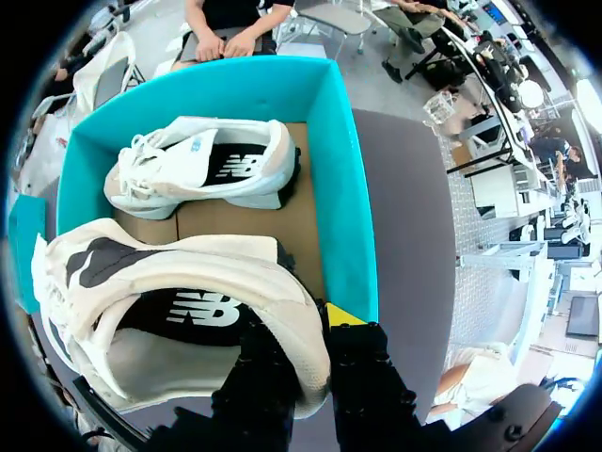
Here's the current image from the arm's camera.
the spot at (x=256, y=200) z distance from camera: 24 cm
the spot at (x=204, y=89) z distance from camera: 16 cm
the spot at (x=252, y=127) z distance from camera: 18 cm
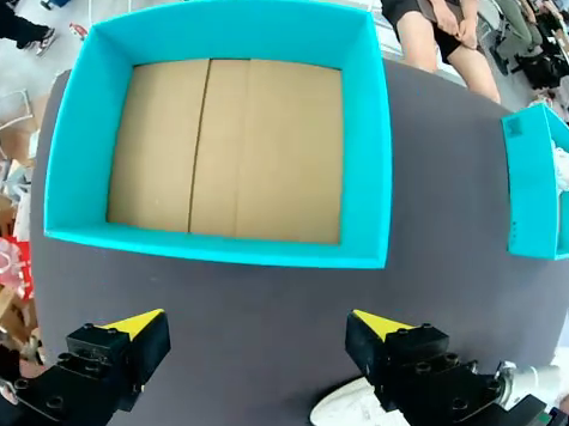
the shoe at (x=351, y=417) z distance from camera: 29 cm
the spot at (x=286, y=105) z distance from camera: 35 cm
the spot at (x=65, y=278) z distance from camera: 32 cm
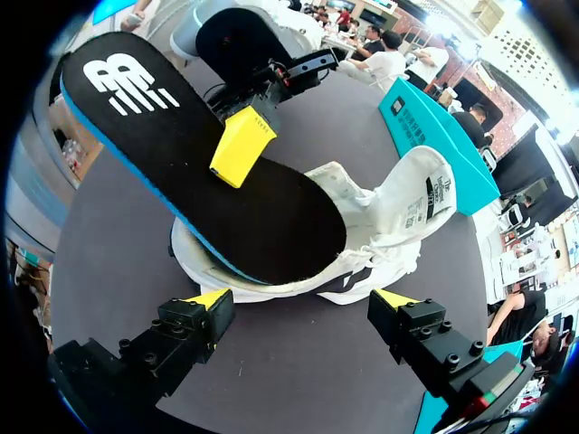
the shoe at (x=389, y=218) z distance from camera: 15 cm
the spot at (x=245, y=305) z distance from camera: 18 cm
the spot at (x=441, y=163) z distance from camera: 10 cm
